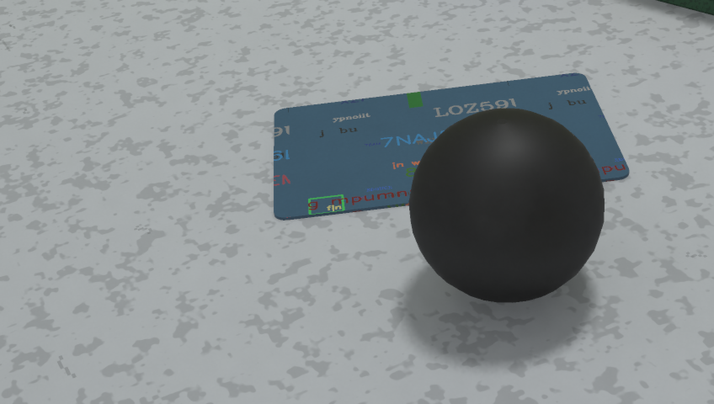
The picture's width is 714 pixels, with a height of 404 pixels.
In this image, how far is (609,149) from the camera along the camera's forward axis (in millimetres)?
293

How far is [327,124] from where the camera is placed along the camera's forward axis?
1.046ft

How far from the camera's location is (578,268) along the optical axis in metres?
0.236

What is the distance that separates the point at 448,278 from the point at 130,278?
0.254ft

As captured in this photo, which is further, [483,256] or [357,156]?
[357,156]

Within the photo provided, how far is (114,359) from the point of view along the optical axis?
0.248 metres

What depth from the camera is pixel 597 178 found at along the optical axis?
0.773 ft

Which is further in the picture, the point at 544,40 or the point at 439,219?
the point at 544,40

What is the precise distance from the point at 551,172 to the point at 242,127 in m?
0.120

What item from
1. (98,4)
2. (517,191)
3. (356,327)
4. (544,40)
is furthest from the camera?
(98,4)

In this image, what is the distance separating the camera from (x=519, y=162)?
22.6cm

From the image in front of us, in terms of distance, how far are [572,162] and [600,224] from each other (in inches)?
0.60

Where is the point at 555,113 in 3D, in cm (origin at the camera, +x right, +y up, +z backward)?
(5.2, 2.3, -31.1)

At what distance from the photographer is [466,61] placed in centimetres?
34.2

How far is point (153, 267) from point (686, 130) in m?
0.136

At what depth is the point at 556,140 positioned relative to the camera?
0.760 feet

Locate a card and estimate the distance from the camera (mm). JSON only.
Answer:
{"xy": [398, 130], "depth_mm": 312}

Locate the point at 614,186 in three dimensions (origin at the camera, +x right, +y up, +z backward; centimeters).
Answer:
(6.1, 0.4, -28.1)
